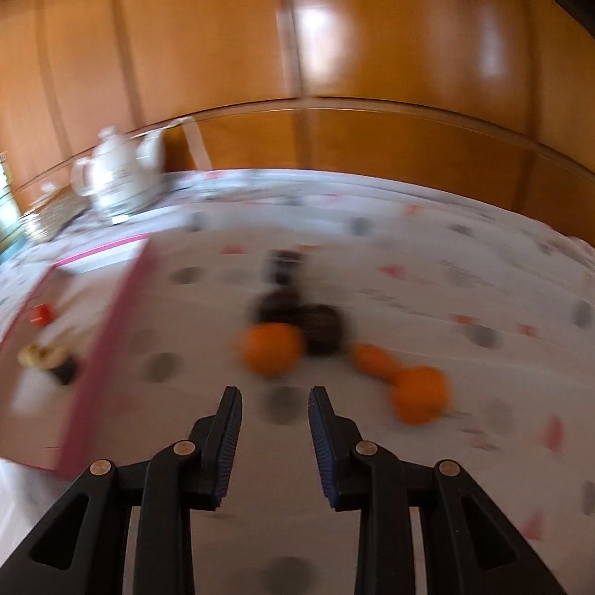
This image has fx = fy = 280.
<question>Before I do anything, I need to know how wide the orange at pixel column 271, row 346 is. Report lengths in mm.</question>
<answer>41 mm</answer>
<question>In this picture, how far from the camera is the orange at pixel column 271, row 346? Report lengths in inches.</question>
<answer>Approximately 7.3 in.</answer>
